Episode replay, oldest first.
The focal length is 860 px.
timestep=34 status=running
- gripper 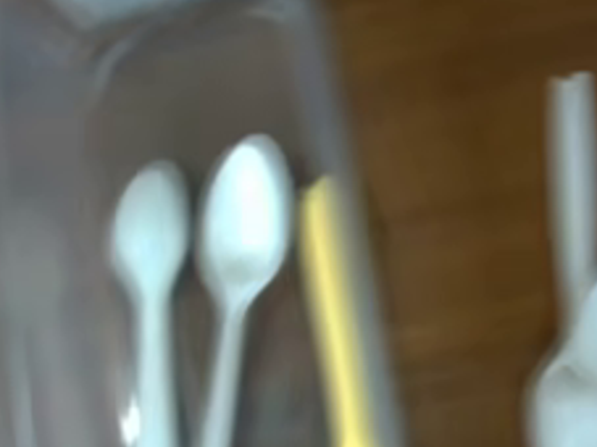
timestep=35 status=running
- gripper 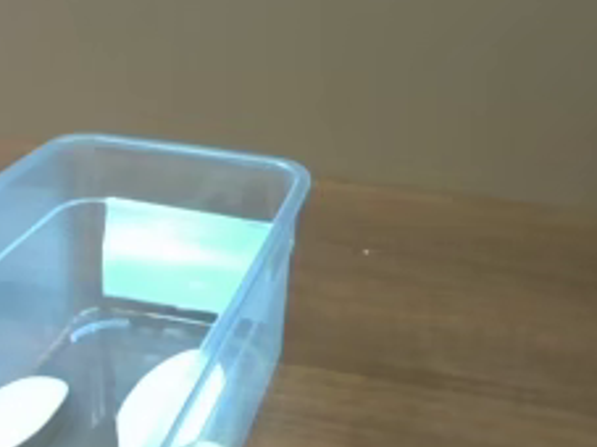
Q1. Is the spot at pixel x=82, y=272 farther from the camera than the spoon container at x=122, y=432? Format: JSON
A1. {"value": true}

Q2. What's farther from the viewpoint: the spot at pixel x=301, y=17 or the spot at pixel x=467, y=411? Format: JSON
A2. {"value": "spot at pixel x=301, y=17"}

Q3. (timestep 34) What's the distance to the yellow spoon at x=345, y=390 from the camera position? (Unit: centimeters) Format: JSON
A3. {"value_cm": 32.2}

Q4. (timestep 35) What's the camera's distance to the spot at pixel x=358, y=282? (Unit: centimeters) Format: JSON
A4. {"value_cm": 50.8}

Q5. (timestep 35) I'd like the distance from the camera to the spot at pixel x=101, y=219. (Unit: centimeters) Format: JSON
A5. {"value_cm": 44.4}

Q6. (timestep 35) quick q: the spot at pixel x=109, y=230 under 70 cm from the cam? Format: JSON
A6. {"value": true}

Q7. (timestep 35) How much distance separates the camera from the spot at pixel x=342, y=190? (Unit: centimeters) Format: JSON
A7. {"value_cm": 62.2}

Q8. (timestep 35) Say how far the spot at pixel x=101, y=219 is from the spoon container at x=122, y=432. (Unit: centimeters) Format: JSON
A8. {"value_cm": 11.9}

